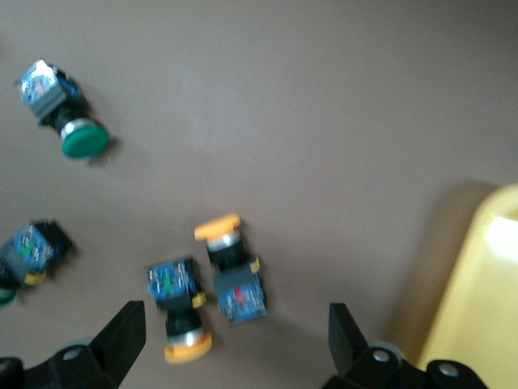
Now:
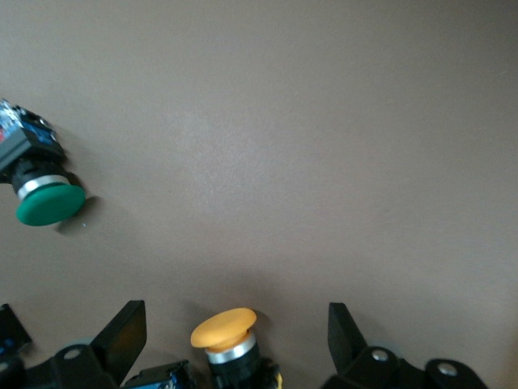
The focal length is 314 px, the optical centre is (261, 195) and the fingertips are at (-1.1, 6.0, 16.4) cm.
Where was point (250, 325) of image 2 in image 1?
[236, 225]
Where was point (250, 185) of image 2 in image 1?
[236, 127]
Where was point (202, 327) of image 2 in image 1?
[202, 225]
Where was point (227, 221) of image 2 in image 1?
[219, 155]
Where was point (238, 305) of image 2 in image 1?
[228, 212]
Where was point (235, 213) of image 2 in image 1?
[225, 149]
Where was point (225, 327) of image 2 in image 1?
[218, 224]
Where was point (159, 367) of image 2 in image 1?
[171, 259]
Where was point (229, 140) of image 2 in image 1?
[219, 92]
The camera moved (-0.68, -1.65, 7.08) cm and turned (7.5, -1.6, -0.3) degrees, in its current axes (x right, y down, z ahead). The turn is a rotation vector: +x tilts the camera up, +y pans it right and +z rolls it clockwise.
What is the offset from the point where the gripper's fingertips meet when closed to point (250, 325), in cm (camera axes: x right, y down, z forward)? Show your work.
Match in image 1: (236, 225)
Lens distortion: small
Without the rotation = (236, 225) rotated by (-7.5, 1.6, 0.3) degrees = (244, 267)
Disparity in y = 267 - 325 = -58 px
Pixels from centre = 267 - 195 = 72 px
Depth = (focal length * move down - pixels from centre * move ahead) / disparity = (314 * (-1.65) - 72 * 7.08) / (-58) = (-518.1 - 509.76) / (-58) = -1027.86 / (-58) = 17.7 cm
Right of the camera = (x - centre x) * depth / focal length = (250 - 261) * 17.7 / 314 = -0.6 cm
Down from the camera = (y - centre y) * depth / focal length = (325 - 195) * 17.7 / 314 = 7.3 cm
Offset = (right, down, depth) - fingertips = (-0.6, 7.3, 17.7) - (-1.1, 6.0, 16.4) = (0.5, 1.3, 1.3) cm
Is that point where the fingertips would close? maybe
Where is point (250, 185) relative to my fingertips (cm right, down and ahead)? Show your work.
Match in image 1: (236, 127)
Lens distortion: small
Without the rotation = (236, 127) rotated by (-7.5, 1.6, 0.3) degrees = (245, 169)
Disparity in y = 169 - 185 = -16 px
Pixels from centre = 169 - 195 = -26 px
Depth = (focal length * move down - pixels from centre * move ahead) / disparity = (314 * (-1.65) - (-26) * 7.08) / (-16) = (-518.1 - (-184.08)) / (-16) = -334.02 / (-16) = 20.9 cm
Right of the camera = (x - centre x) * depth / focal length = (250 - 261) * 20.9 / 314 = -0.7 cm
Down from the camera = (y - centre y) * depth / focal length = (185 - 195) * 20.9 / 314 = -0.7 cm
Offset = (right, down, depth) - fingertips = (-0.7, -0.7, 20.9) - (-1.1, 6.0, 16.4) = (0.4, -6.7, 4.5) cm
Is that point where the fingertips would close? no
